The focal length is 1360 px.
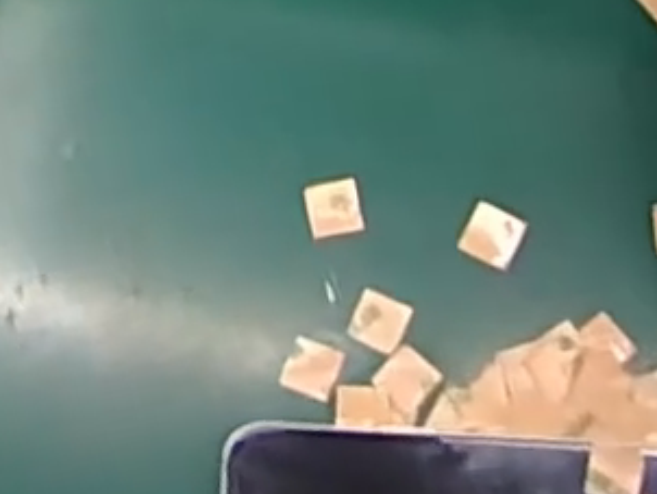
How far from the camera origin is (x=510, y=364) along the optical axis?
40.0cm

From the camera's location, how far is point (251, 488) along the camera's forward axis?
387mm

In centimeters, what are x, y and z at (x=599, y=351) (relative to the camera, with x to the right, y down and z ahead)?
(7.9, 3.1, 40.1)

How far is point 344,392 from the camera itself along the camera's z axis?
399mm

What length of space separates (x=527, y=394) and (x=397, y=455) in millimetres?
44

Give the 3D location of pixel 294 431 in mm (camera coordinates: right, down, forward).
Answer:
(-10, 53, 388)

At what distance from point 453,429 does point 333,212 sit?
0.239ft

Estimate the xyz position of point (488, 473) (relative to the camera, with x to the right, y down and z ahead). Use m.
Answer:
(0.045, 0.065, 0.389)

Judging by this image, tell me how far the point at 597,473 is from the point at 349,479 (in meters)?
0.070

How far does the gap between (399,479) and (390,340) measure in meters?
0.041

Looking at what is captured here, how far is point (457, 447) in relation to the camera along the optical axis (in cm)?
38.9

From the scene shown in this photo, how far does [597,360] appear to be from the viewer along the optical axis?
400 millimetres

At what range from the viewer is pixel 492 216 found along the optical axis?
1.341 feet

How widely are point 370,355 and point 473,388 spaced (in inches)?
1.24

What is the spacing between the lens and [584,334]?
0.404 m

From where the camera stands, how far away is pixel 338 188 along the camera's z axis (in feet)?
1.336

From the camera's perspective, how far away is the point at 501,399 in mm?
401

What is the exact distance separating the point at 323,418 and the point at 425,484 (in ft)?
0.116
